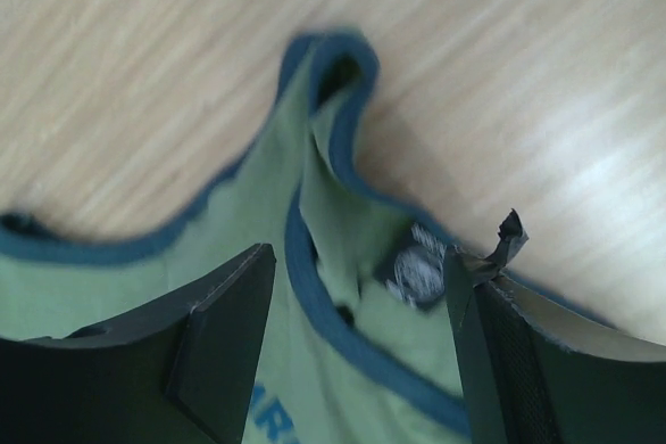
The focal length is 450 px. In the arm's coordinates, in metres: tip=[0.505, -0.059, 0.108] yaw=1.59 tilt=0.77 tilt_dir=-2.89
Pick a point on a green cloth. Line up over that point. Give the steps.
Green cloth: pixel (355, 400)
Spot straight below the gripper: (395, 218)
Gap right in the picture ≈ -0.024 m
Gap up in the picture ≈ -0.110 m
Picture right, in the arm's axes = (cos(yaw), sin(yaw)) = (cos(1.59), sin(1.59)) = (-0.019, 1.000)
Picture up, in the arm's axes = (-sin(yaw), cos(yaw)) = (-1.000, -0.019)
Move = gap right × picture right + gap up × picture up = -0.024 × (-0.019, 1.000) + (-0.110) × (-1.000, -0.019) = (0.110, -0.022) m
Target = tip + move = (0.505, -0.059) + (0.110, -0.022) = (0.615, -0.081) m
Distance to move = √(0.110² + (-0.022)²) = 0.112 m
Lined up before moving (within 0.02 m)? 0.112 ≥ 0.02, so no
